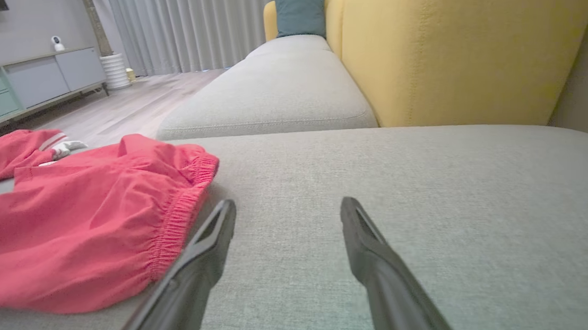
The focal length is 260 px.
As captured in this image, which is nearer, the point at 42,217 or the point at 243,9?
the point at 42,217

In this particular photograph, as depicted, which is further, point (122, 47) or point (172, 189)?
point (122, 47)

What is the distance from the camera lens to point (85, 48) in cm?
252.1

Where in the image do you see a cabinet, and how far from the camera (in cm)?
[7, 86], 178.5 cm

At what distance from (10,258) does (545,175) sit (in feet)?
1.653

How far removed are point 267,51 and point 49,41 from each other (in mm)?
2447

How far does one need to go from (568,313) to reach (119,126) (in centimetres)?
219.5

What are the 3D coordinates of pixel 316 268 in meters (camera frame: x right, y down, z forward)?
(0.016, 0.075, 0.184)

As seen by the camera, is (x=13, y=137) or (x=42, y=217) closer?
(x=42, y=217)

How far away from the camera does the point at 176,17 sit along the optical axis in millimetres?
3411

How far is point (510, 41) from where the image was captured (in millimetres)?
454

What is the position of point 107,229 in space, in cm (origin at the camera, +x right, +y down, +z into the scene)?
(-12.9, 4.4, 17.2)

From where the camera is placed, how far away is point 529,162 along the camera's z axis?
0.956 feet

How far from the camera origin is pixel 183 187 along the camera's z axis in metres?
0.220

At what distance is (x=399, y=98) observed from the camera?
0.562m

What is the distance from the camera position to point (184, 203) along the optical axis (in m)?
0.199

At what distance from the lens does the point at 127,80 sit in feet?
10.240

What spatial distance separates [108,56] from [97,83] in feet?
1.955
